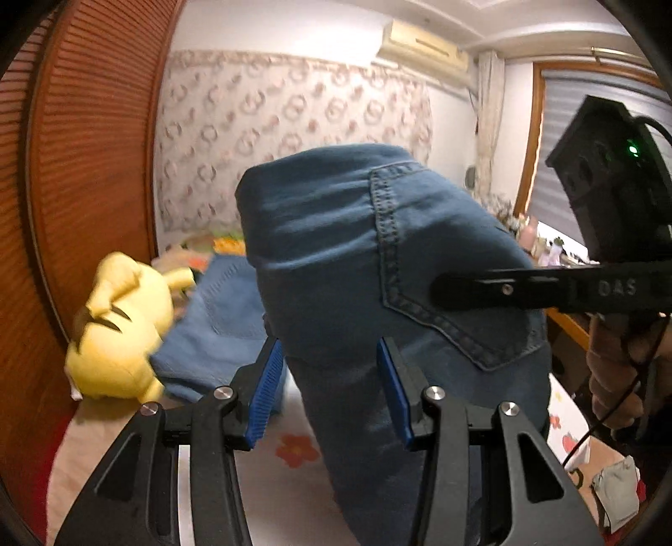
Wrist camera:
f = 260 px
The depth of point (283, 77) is 157.8 centimeters.
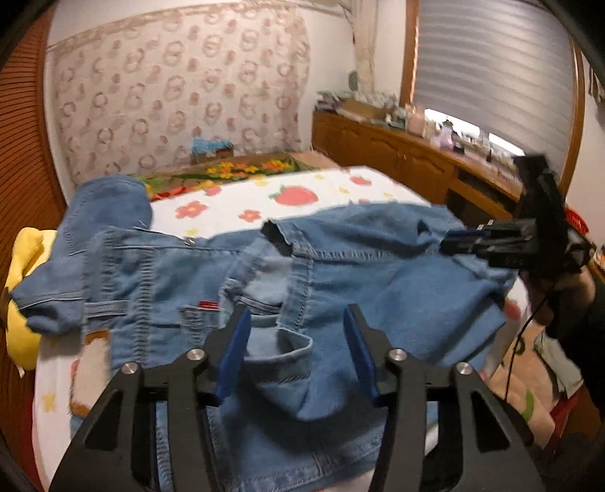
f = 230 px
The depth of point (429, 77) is 129.4 centimeters.
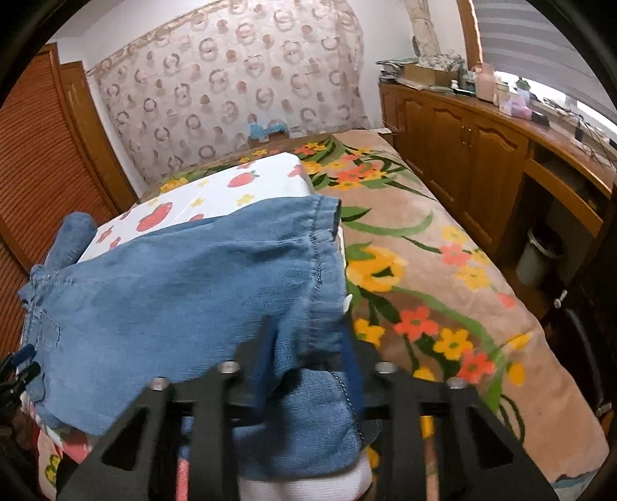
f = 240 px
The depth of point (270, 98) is 173.1 centimeters.
